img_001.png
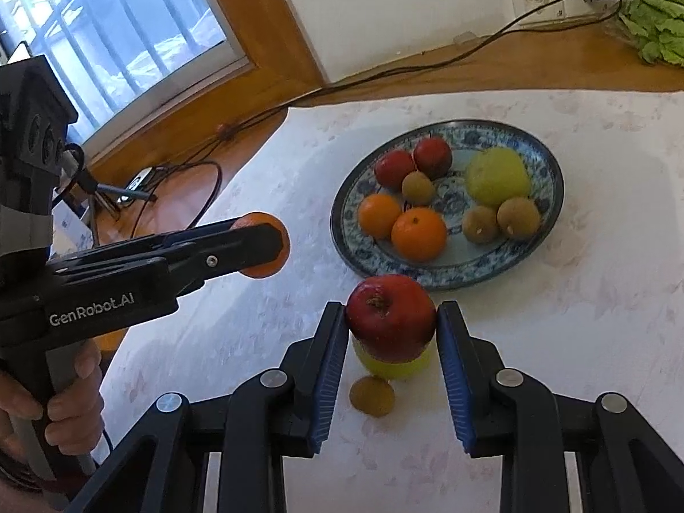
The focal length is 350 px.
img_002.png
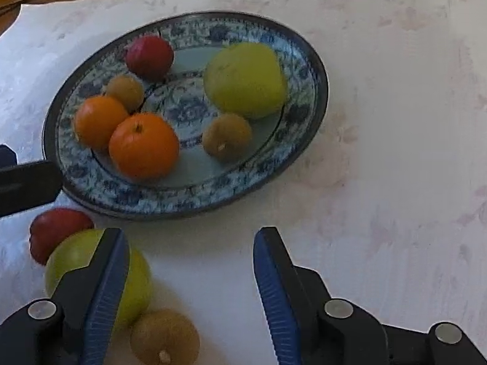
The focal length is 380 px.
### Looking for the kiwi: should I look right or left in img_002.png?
left

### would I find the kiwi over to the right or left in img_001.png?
right

